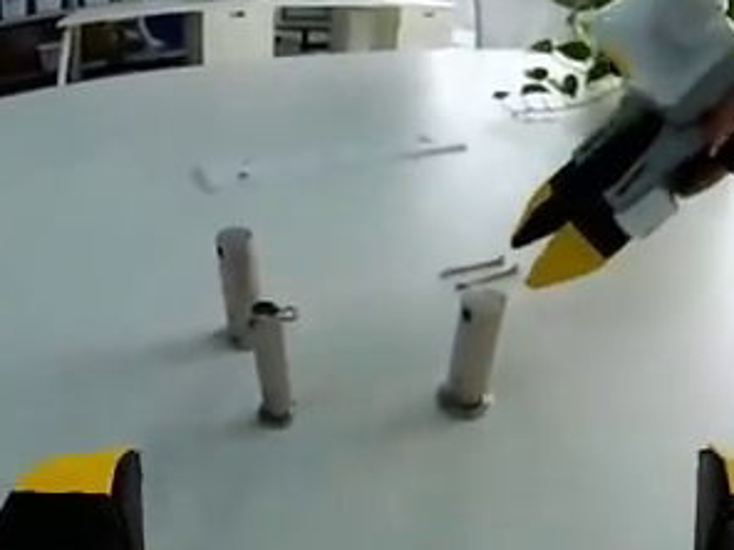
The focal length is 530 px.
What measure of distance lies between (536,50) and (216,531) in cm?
85.6

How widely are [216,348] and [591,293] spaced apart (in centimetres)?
24.7

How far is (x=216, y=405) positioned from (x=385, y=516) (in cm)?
10.0

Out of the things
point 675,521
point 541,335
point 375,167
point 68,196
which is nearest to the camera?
point 675,521

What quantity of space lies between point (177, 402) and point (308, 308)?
10.4cm

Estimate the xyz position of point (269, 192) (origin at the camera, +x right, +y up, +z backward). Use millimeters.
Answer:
(-87, 73, -458)

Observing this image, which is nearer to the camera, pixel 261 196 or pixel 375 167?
pixel 261 196

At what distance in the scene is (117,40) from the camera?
3.95 metres

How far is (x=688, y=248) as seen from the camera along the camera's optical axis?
400 mm

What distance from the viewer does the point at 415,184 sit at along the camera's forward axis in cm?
48.6

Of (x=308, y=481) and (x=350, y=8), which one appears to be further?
(x=350, y=8)

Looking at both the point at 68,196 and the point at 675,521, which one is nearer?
the point at 675,521

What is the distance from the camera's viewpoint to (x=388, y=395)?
0.26m

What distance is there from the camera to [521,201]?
18.19 inches

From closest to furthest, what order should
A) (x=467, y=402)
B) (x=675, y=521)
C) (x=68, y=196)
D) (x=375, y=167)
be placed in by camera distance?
(x=675, y=521) → (x=467, y=402) → (x=68, y=196) → (x=375, y=167)

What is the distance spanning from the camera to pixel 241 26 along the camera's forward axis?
2.68 m

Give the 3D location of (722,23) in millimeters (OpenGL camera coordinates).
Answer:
(175, 121, -193)

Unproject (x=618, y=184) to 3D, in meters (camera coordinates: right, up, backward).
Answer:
(0.138, 0.048, -0.263)

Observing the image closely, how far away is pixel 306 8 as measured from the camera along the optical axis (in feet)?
13.49

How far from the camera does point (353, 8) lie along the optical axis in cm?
340.8

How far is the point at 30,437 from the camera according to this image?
21.4 centimetres

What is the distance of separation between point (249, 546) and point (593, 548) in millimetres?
139

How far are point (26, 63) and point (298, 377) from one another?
544.6 centimetres
